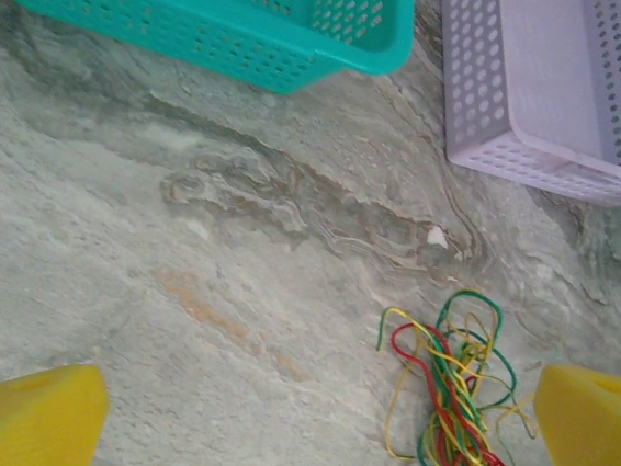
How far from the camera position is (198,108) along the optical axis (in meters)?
0.30

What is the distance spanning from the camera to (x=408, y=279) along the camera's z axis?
0.35 meters

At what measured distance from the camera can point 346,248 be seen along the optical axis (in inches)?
12.91

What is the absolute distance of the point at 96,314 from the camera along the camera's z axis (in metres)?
0.25

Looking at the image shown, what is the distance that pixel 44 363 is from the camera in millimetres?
233

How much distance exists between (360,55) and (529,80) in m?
0.32

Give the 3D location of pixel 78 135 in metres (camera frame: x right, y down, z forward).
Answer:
(-0.144, -0.061, 0.265)

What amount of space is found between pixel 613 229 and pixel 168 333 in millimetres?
484

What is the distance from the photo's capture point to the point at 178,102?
29.7 centimetres

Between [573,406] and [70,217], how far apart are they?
0.26 metres

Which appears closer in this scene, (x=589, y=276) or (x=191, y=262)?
(x=191, y=262)

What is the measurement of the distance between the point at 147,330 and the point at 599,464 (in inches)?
9.33

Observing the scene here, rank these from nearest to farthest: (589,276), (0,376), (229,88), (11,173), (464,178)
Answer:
1. (0,376)
2. (11,173)
3. (229,88)
4. (464,178)
5. (589,276)

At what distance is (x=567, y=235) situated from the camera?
0.44 m

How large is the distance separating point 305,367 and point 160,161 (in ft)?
0.55

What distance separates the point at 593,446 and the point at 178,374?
231mm

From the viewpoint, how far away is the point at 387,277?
1.108 ft

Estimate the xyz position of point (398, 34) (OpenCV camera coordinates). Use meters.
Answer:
(0.052, -0.117, 0.251)

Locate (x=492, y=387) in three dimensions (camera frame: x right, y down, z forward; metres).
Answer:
(0.152, 0.129, 0.358)

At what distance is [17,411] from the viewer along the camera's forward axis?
0.07 metres

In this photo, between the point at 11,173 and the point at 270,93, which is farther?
the point at 270,93

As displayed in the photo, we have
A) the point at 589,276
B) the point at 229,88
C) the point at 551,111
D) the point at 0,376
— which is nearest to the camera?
the point at 0,376

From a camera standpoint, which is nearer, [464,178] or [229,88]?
[229,88]
